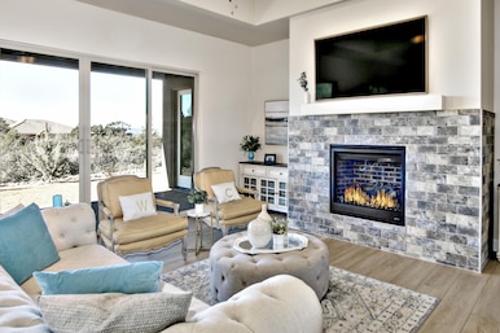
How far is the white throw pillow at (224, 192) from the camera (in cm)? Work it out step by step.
Opposite edges: (214, 195), (237, 189)
True span ≈ 32.2 cm
Span in the image = √((237 - 214)² + (195 - 189)²) = 24 px
Focal length ≈ 340 px
Depth = focal length · true span / span in the image = 340 · 32.2 / 24 = 456.2 cm
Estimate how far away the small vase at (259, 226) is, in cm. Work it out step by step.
Opposite edges: (262, 204), (265, 247)
True span ≈ 36.6 cm
Span in the image = √((265 - 262)² + (247 - 204)²) = 43 px
Depth = focal length · true span / span in the image = 340 · 36.6 / 43 = 289.4 cm
